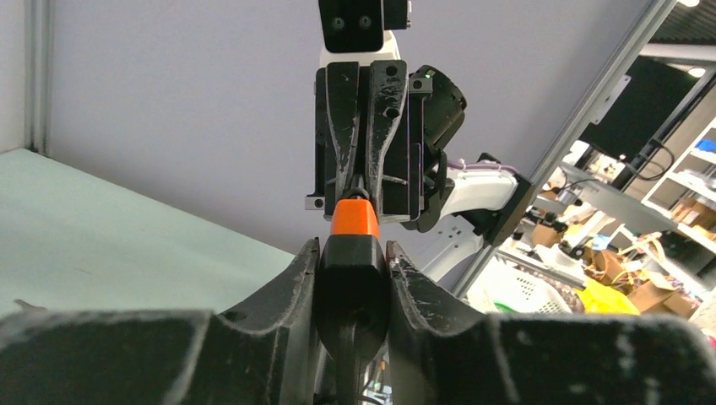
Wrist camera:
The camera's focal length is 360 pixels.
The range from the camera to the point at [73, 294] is 531 mm.
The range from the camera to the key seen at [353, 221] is 130 mm.
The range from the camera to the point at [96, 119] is 778 mm.
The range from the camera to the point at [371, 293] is 109 mm.
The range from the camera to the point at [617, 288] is 3414 mm.
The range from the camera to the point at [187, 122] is 768 mm.
